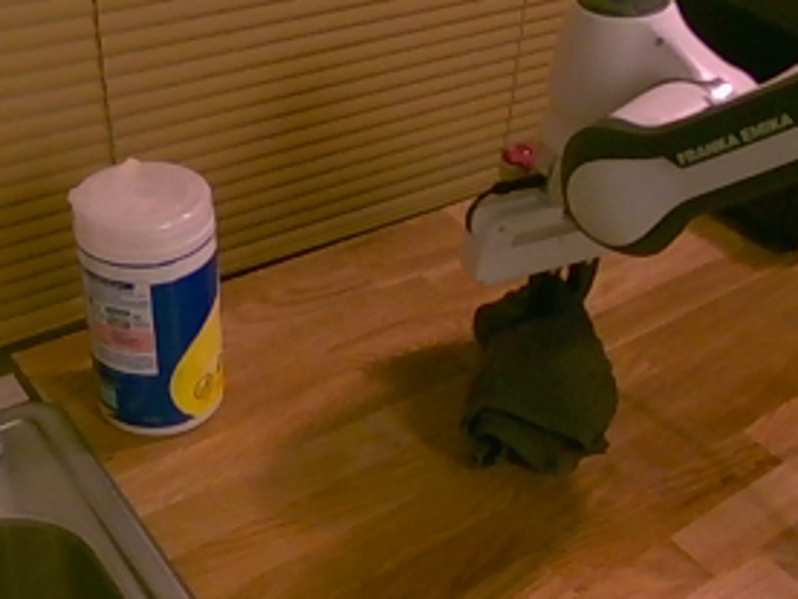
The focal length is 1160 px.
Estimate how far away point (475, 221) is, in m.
0.93
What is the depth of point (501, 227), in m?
0.93
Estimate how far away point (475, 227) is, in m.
0.94
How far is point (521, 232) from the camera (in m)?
0.95
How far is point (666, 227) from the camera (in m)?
0.77
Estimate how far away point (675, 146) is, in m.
0.74
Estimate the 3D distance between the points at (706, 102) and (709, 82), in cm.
2.4
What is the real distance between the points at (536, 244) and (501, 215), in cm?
5.1
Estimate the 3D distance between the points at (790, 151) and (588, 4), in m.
0.22
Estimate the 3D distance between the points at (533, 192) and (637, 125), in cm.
18.0
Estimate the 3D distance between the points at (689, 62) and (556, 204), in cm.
17.2
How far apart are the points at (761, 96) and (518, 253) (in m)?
0.31
